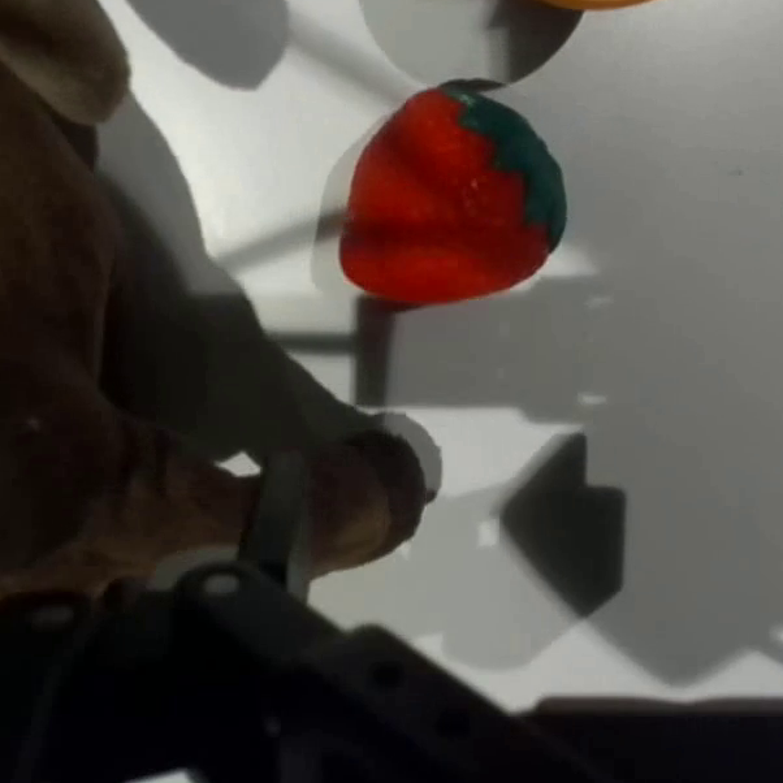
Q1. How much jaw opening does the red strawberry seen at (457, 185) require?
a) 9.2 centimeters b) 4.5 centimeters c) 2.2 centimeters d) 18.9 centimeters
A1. b) 4.5 centimeters

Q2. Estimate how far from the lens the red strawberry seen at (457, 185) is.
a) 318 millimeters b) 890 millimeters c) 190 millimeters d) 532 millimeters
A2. c) 190 millimeters

